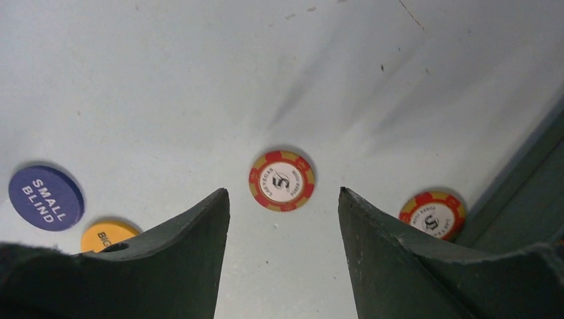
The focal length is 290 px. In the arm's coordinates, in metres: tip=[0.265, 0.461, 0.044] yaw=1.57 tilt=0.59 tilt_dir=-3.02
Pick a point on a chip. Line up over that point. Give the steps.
Chip: at (281, 176)
Spot straight below the gripper: (286, 176)
Error right in the image ≈ -0.004 m
Error up in the image ≈ 0.000 m
Image right, in the arm's axes = (cos(yaw), sin(yaw)) = (cos(1.57), sin(1.57)) = (0.001, 1.000)
Image up, in the arm's axes = (-sin(yaw), cos(yaw)) = (-1.000, 0.001)
Move = error right * image right + error up * image up = -0.004 * (0.001, 1.000) + 0.000 * (-1.000, 0.001) = (0.000, -0.004) m
Target = tip + move = (0.265, 0.461) + (0.000, -0.004) = (0.265, 0.457) m
Distance to move = sqrt(0.000^2 + (-0.004)^2) = 0.004 m
Lined up before moving (within 0.02 m)? 0.004 < 0.02, so yes
